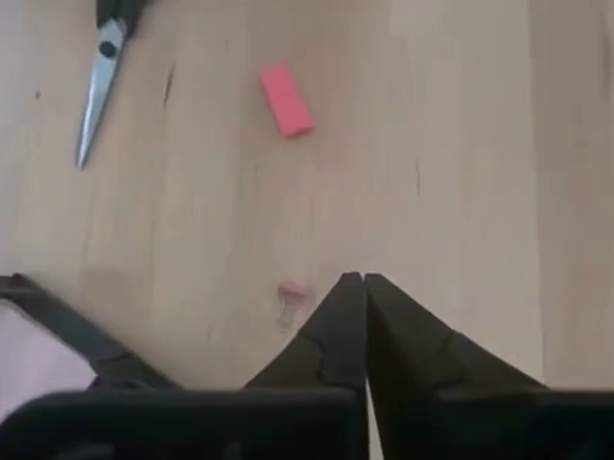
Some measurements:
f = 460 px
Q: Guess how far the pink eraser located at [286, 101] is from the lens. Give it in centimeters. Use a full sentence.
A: Along the camera's viewing axis, the pink eraser located at [286, 101] is 29.5 centimeters out.
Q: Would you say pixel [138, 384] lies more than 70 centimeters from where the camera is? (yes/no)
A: No
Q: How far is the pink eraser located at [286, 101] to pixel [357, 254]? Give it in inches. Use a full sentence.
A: The segment joining the pink eraser located at [286, 101] and pixel [357, 254] has a length of 4.2 inches.
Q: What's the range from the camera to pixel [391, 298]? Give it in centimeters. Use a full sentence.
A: In camera coordinates, pixel [391, 298] has a depth of 8.6 centimeters.
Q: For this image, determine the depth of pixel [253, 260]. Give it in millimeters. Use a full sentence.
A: From the viewpoint of this photo, pixel [253, 260] is 286 millimeters away.
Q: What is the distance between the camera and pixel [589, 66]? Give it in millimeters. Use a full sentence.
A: Pixel [589, 66] sits 295 millimeters from the camera.
